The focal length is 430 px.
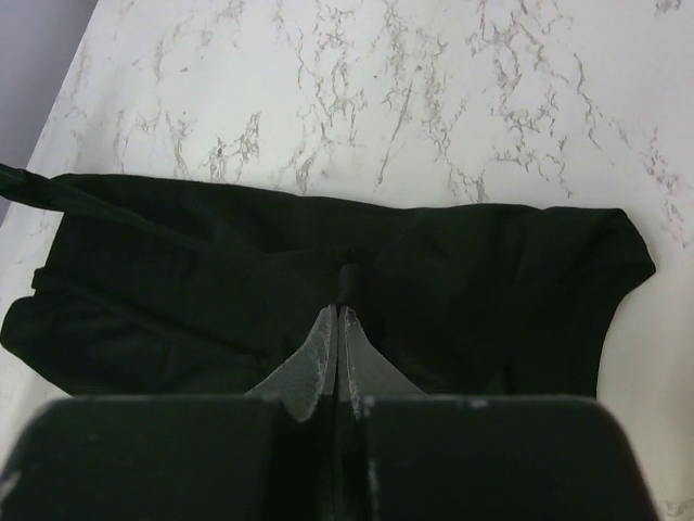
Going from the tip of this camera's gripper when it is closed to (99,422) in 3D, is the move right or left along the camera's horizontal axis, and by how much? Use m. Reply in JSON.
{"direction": "left", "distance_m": 0.017}

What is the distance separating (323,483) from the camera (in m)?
0.060

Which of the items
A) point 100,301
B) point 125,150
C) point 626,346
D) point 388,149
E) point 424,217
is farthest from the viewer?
point 125,150

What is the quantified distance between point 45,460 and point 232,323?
32.8 cm

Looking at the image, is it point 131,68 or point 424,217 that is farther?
point 131,68

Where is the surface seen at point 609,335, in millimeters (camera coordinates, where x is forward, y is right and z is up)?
(222, 140, -39)

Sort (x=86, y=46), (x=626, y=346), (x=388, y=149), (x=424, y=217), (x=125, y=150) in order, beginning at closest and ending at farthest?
(x=626, y=346), (x=424, y=217), (x=388, y=149), (x=125, y=150), (x=86, y=46)

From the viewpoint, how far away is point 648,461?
203mm

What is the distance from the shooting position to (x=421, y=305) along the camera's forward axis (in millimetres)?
269

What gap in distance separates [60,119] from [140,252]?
1.086 ft

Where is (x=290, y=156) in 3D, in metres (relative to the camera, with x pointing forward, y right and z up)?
(0.367, -0.048, 0.091)

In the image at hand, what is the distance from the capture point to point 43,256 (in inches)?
20.82

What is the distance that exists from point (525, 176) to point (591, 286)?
0.079 meters

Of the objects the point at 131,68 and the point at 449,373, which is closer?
the point at 449,373

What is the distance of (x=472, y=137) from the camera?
0.289 m

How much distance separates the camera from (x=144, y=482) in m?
0.030

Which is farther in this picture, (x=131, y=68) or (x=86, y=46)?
(x=86, y=46)

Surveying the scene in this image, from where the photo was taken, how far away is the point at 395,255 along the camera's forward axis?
289mm

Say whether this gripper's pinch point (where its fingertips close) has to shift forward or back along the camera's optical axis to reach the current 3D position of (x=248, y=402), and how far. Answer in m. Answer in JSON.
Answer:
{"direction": "back", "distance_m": 0.115}

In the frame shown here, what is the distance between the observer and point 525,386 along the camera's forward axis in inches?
9.13

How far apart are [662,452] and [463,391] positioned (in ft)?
0.312

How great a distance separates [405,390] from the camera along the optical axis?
0.080 metres

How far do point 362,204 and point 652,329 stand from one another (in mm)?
189

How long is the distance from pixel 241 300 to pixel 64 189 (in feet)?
0.868

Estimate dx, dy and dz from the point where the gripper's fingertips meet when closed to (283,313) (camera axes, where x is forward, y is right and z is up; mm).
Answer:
(169, -44, -18)

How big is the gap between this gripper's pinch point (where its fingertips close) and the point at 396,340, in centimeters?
12.7

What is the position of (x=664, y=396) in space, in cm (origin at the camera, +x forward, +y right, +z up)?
(20.6, 15.7, -6.6)
